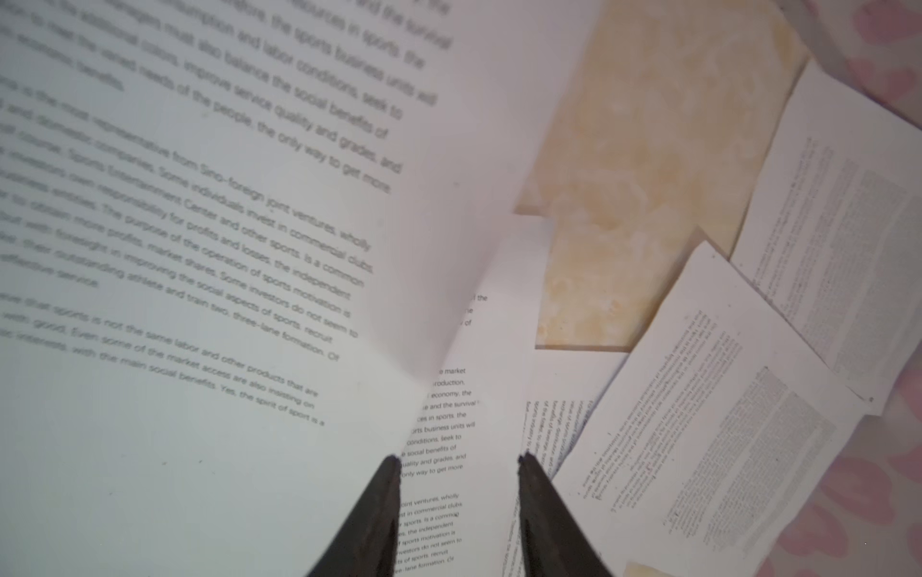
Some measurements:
For a straight-on approach to the page seen at column 827, row 249, shift the end effector 11 inches to the right and 0 inches up.
Along the tool axis, the page seen at column 827, row 249 sits beyond the tool tip by 6 inches.
